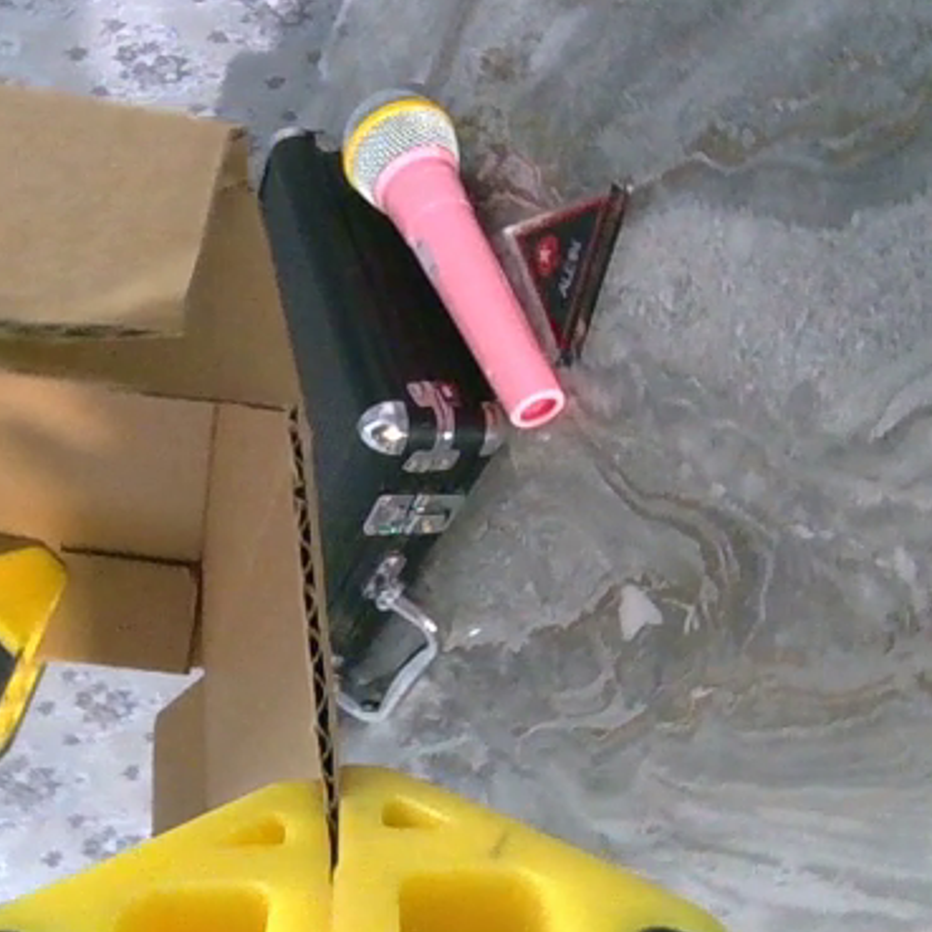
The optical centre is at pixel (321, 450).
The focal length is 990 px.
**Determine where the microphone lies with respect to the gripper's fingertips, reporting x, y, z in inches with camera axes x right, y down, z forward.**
(1.3, -6.4, 13.0)

